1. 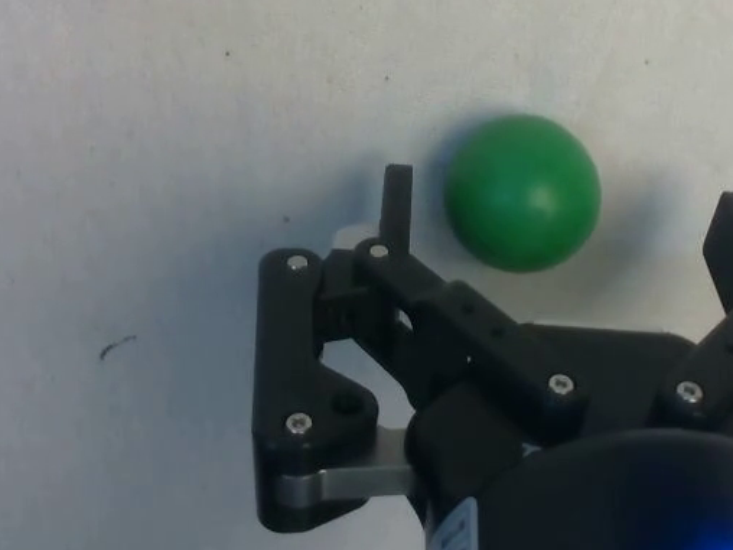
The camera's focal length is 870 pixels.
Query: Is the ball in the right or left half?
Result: right
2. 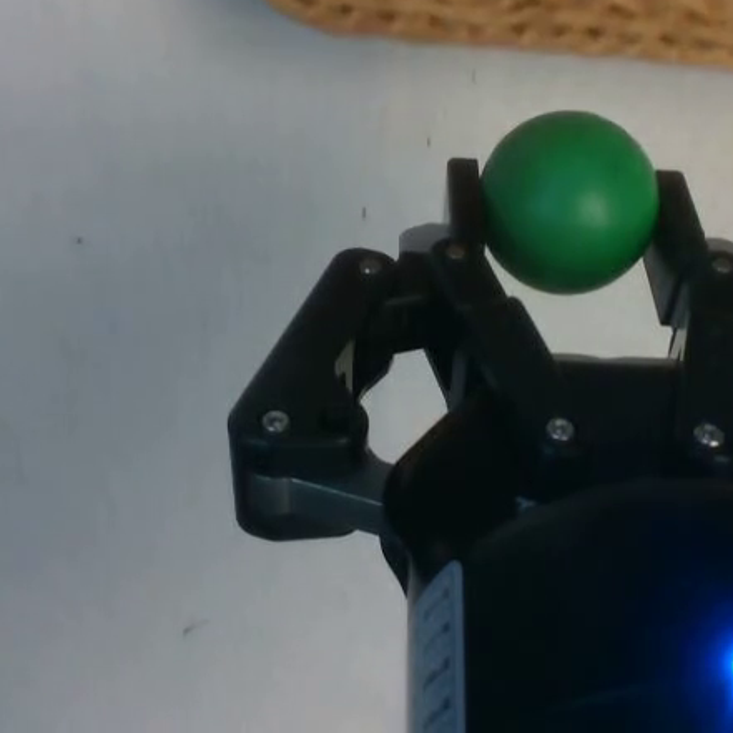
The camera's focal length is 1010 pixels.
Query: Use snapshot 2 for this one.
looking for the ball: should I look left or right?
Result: right
